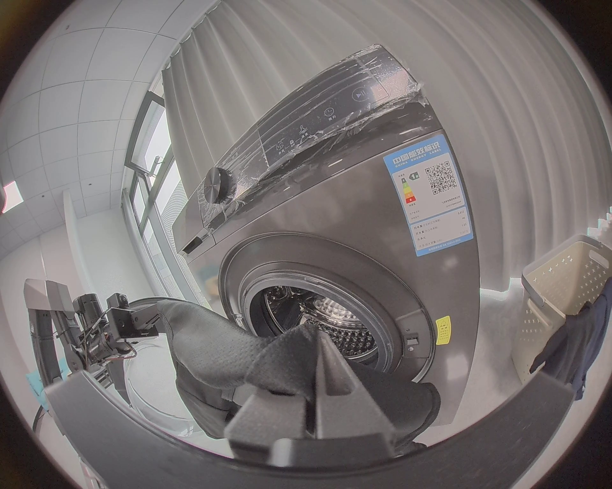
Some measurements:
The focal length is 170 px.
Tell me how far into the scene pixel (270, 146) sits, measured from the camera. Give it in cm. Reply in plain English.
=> The camera is 17.9 centimetres from pixel (270, 146).
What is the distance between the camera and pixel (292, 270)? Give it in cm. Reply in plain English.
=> It's about 24.8 centimetres away.
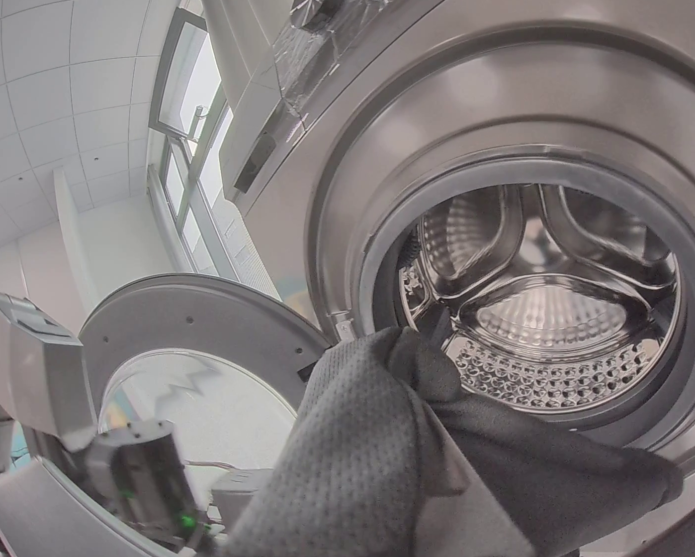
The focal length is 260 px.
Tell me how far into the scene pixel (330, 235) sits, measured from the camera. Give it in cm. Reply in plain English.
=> The camera is 25.6 centimetres from pixel (330, 235).
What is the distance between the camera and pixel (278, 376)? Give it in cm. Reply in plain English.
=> It's about 28.1 centimetres away.
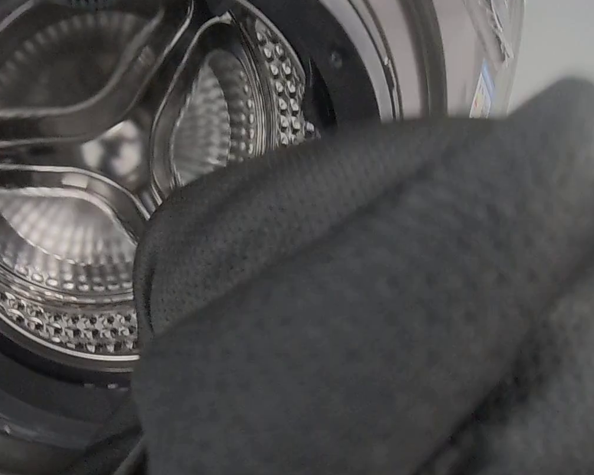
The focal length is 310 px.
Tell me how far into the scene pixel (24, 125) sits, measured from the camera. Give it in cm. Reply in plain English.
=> The camera is 24.7 centimetres from pixel (24, 125).
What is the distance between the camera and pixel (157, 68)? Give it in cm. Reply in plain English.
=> It's about 32.4 centimetres away.
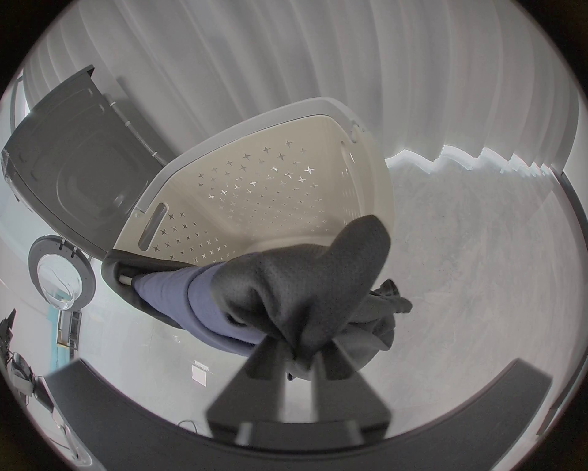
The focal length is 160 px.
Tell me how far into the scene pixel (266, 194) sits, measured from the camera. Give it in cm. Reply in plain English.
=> The camera is 32.7 centimetres from pixel (266, 194).
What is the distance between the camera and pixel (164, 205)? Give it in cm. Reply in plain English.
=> It's about 27.4 centimetres away.
